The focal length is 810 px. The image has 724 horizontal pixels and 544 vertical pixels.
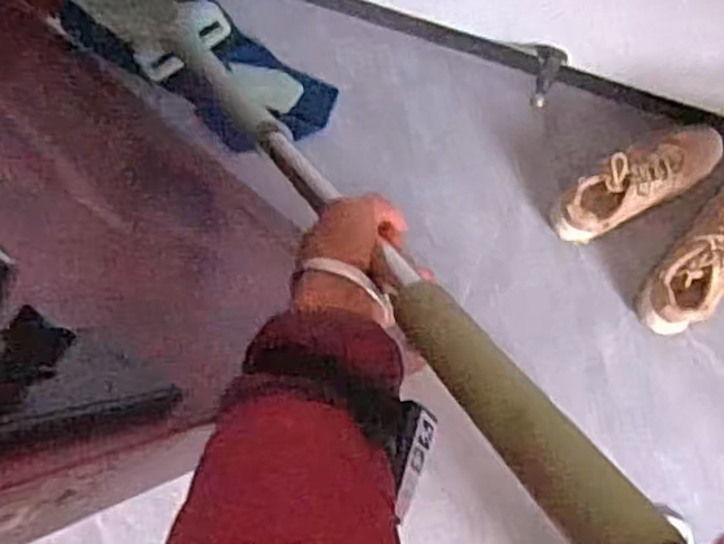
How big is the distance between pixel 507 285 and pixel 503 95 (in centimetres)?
27.5

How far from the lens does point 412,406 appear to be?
461 millimetres

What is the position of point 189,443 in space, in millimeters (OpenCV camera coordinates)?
(-83, 83, 400)

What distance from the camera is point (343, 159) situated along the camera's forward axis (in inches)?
47.61

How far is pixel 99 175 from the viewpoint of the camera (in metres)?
1.38

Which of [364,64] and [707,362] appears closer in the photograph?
[707,362]

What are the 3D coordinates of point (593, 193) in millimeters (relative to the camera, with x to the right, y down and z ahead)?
(306, -104, 1042)

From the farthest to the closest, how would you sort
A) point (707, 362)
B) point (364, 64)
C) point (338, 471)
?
point (364, 64) > point (707, 362) > point (338, 471)

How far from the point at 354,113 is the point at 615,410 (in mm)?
577

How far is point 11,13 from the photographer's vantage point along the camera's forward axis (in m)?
1.22

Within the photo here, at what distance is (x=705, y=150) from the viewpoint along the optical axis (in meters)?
1.04

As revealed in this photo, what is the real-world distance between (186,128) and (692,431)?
869 millimetres

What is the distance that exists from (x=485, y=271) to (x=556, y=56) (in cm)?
33.0

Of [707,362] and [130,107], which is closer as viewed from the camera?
[707,362]

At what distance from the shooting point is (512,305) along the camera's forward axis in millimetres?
1178

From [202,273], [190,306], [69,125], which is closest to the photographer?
[190,306]

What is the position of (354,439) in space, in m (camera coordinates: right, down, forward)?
(-0.003, 0.080, 0.389)

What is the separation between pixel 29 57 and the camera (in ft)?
4.13

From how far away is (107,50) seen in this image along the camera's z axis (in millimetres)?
1337

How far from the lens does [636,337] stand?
3.662ft

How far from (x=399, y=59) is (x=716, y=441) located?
71.4cm

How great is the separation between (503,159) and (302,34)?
36.7 centimetres

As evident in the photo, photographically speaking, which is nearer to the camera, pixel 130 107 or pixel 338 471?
pixel 338 471
